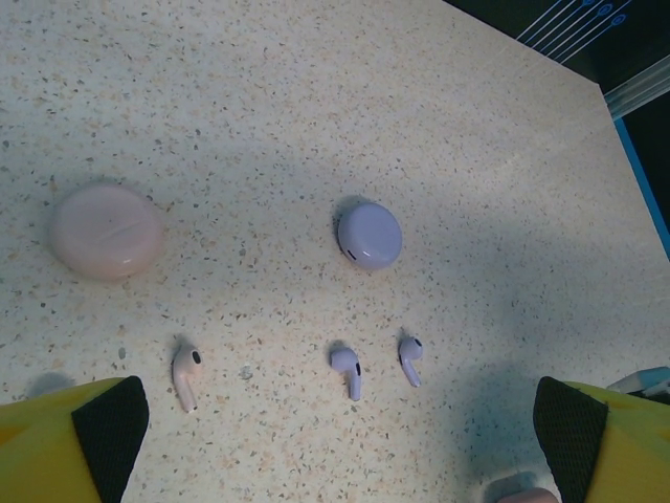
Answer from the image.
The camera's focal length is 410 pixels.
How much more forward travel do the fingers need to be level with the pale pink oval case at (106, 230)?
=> 10.8 cm
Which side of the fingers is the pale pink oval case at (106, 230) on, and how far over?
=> 11.3 cm to the left
